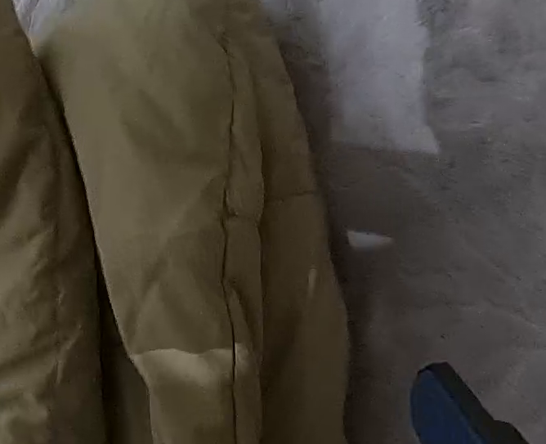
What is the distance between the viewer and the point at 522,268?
138 mm

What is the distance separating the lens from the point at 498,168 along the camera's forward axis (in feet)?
0.47

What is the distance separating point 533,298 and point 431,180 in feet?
0.16

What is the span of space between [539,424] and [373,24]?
0.14m

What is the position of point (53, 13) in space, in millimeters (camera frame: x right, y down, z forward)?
(-145, -143, 297)

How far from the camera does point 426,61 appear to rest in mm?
156

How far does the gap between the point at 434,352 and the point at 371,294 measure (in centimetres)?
3.0

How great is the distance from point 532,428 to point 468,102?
0.339 ft

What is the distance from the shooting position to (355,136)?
0.17m

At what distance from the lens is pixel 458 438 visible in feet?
0.29

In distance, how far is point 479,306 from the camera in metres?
0.15

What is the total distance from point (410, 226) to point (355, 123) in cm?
4.0

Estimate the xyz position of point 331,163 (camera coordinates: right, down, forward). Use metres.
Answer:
(0.021, -0.020, 0.178)

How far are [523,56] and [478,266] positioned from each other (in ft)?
0.22

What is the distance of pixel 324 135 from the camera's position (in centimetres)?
17.9

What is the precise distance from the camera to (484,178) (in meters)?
0.15

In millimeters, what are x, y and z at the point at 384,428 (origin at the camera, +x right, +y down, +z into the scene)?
(42, 73, 167)

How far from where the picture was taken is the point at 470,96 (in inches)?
5.77
